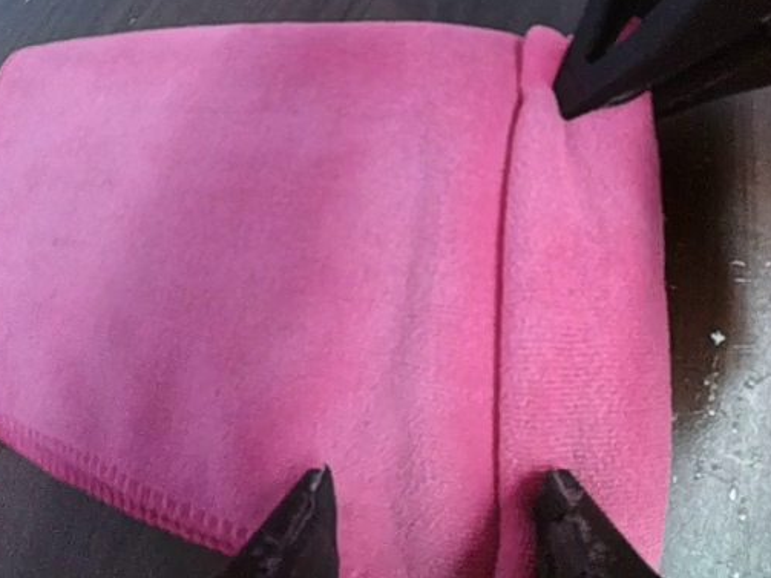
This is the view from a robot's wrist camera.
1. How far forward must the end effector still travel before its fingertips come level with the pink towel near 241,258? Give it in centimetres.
Approx. 5.1 cm
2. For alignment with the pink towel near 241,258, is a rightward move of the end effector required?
No
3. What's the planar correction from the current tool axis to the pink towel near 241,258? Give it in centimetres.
5.2 cm left / 2.7 cm up
